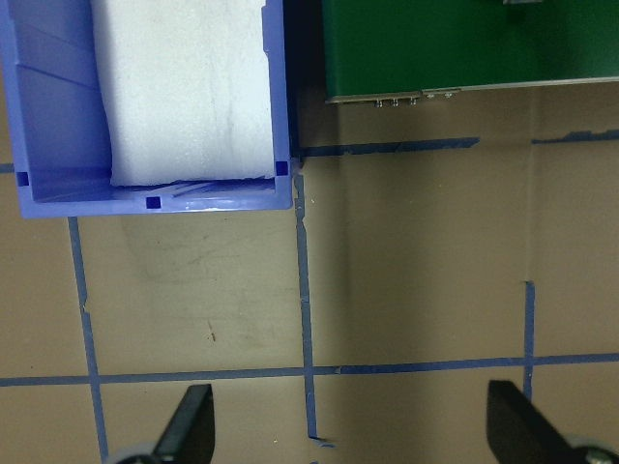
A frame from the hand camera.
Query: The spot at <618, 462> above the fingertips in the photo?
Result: No
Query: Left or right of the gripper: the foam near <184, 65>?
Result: Left
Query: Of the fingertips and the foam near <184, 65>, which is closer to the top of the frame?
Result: The foam near <184, 65>
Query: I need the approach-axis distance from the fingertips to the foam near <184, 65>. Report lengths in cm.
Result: Around 27.5cm
